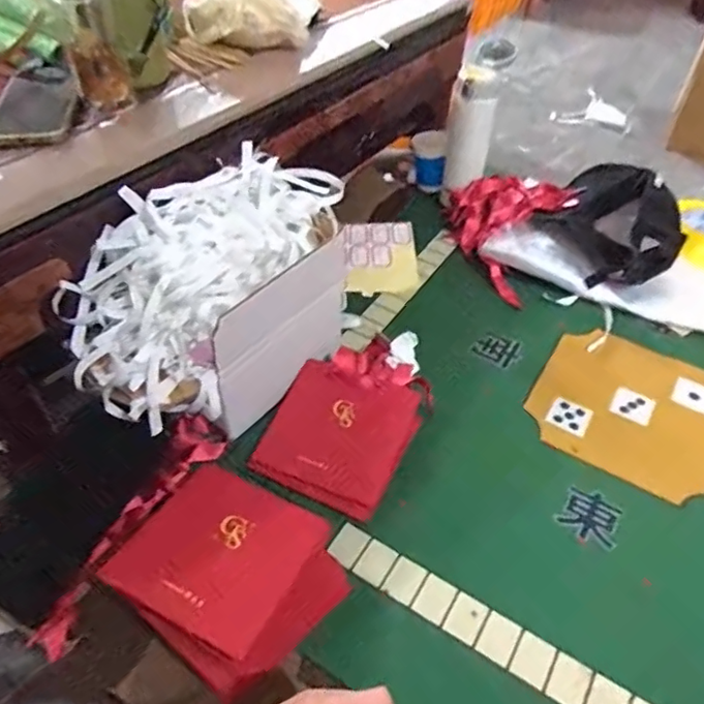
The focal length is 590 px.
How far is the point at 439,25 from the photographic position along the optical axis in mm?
893

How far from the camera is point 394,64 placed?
0.849 m

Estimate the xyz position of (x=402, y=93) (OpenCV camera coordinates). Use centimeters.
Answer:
(7.7, -39.1, 88.9)

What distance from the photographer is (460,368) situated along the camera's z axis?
0.712 metres

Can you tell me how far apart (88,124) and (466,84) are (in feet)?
1.659

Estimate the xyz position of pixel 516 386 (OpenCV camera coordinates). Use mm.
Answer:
(197, 41, 707)

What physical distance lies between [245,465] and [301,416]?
7.9cm

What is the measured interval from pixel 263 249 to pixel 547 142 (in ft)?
6.322

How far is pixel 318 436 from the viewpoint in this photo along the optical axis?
2.067 feet

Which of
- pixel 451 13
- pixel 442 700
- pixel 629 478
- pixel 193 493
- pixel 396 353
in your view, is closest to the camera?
pixel 442 700

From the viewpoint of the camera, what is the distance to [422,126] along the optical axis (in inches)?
39.58

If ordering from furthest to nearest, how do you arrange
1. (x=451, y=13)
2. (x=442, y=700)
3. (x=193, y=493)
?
(x=451, y=13), (x=193, y=493), (x=442, y=700)

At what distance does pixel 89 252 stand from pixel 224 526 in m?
0.284

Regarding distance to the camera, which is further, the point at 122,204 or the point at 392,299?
the point at 392,299

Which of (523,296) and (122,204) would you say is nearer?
(122,204)

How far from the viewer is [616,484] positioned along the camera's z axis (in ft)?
2.039

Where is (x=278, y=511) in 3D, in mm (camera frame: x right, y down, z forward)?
(-66, 144, 530)

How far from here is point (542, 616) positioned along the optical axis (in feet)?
1.788

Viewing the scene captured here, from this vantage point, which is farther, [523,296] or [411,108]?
[411,108]

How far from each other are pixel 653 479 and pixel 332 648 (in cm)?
37.8

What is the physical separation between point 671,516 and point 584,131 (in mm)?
1964

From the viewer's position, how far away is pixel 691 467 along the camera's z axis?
63.5cm

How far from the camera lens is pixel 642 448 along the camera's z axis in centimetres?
65.5
